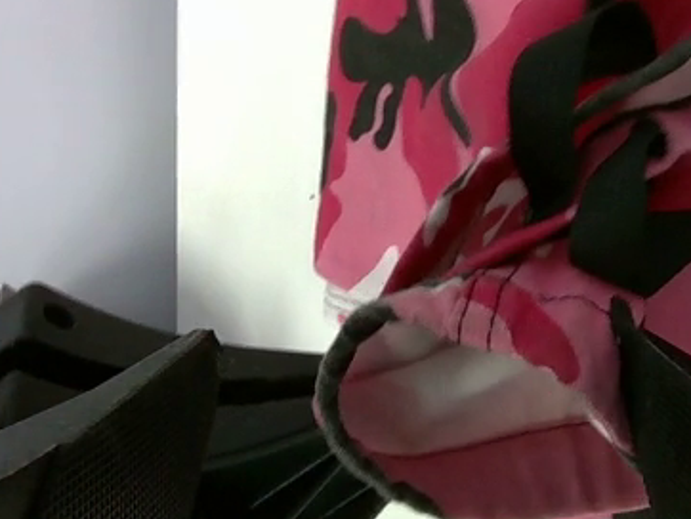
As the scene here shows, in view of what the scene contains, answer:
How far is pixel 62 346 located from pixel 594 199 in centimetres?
12.2

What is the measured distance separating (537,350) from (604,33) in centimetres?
7.6

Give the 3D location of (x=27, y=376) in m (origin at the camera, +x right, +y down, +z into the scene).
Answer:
(-0.066, 0.025, 0.165)

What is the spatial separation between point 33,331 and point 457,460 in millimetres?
101

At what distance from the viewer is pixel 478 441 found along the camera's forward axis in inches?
7.03

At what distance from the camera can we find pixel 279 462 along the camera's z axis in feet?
0.629

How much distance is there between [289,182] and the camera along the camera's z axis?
0.463 m

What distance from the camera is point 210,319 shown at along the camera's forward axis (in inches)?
23.78

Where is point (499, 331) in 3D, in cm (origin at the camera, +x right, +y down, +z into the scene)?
(3.1, 1.4, 14.8)

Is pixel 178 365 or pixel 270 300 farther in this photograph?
pixel 270 300

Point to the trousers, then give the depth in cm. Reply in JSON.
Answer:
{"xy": [449, 31], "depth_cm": 26.5}

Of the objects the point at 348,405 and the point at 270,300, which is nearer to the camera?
the point at 348,405

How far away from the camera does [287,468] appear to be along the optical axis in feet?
0.639

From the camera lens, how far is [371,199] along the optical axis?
33.4 centimetres

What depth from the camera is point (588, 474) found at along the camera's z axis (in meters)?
0.174

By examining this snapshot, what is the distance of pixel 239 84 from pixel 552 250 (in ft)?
1.277

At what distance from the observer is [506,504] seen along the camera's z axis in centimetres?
17.5

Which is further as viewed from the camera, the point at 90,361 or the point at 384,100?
the point at 384,100
